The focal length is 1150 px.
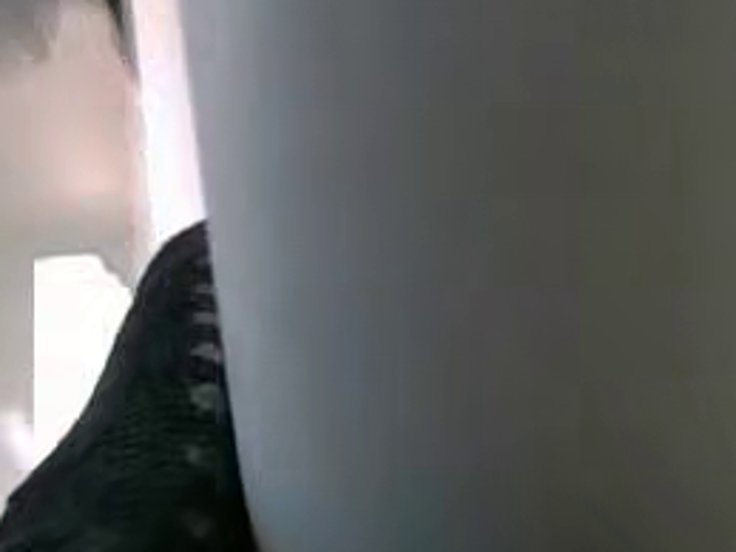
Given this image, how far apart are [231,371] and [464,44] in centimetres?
2.1

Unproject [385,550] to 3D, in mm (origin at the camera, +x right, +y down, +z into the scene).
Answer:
(1, 13, 56)

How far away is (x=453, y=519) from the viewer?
0.180ft

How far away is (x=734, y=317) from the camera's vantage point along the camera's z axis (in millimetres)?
62

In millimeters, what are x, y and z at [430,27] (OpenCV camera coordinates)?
(3, -12, 57)

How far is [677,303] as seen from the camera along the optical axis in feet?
0.202

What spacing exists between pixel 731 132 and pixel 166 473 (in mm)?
34

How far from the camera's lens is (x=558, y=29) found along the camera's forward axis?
5.6 centimetres

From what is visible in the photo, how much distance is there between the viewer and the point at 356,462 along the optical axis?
55mm

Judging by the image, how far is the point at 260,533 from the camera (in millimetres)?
61

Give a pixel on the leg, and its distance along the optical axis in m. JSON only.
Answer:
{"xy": [569, 129], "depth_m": 0.058}

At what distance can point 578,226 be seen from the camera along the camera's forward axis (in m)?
0.060

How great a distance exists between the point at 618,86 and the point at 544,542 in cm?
2.3

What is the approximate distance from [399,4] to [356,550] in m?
0.027

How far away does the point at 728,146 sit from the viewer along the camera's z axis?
0.059m
